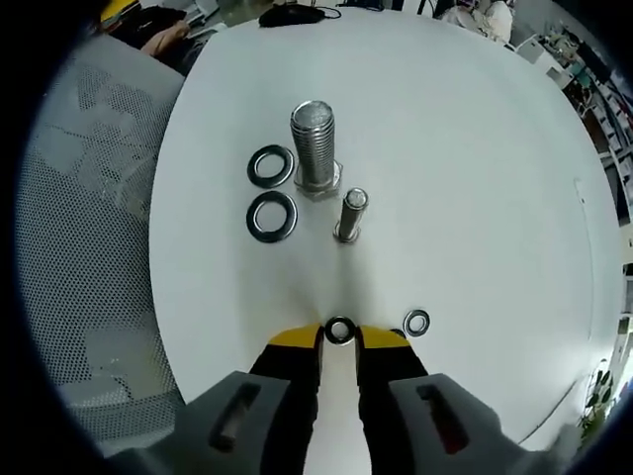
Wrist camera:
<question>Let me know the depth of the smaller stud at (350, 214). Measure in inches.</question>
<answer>3</answer>
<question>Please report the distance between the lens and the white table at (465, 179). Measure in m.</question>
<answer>0.14</answer>
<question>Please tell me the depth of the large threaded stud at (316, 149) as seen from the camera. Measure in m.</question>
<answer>0.09</answer>
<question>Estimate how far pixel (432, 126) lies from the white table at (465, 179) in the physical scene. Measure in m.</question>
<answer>0.06</answer>
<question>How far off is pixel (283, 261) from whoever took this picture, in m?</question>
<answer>0.13</answer>
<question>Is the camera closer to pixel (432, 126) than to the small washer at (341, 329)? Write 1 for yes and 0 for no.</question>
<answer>0</answer>
